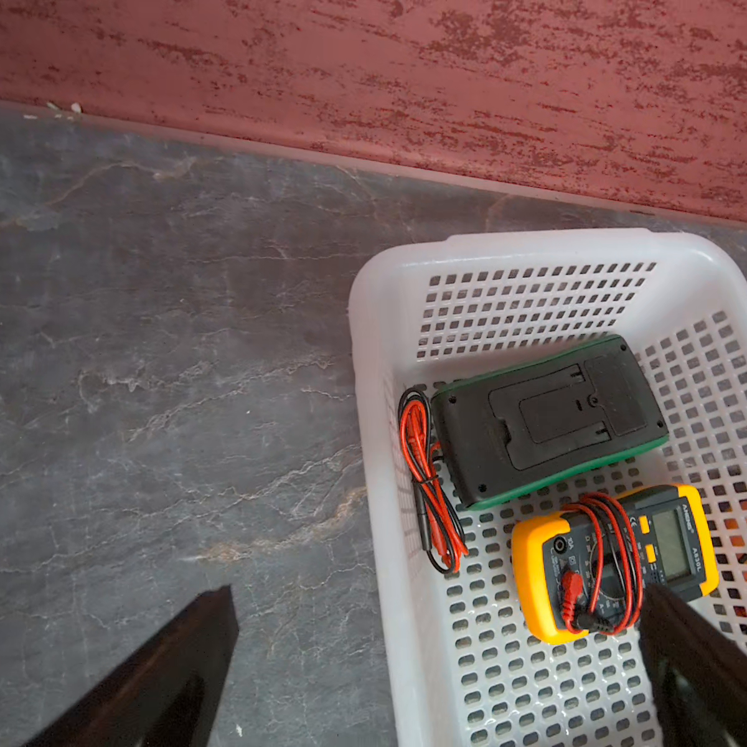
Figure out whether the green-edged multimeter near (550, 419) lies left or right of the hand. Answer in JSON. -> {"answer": "right"}
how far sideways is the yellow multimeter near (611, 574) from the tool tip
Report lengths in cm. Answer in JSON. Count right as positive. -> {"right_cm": 10.5}
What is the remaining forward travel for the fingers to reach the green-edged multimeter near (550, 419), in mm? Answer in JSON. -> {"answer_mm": 181}
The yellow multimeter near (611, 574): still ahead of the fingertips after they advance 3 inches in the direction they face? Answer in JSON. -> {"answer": true}
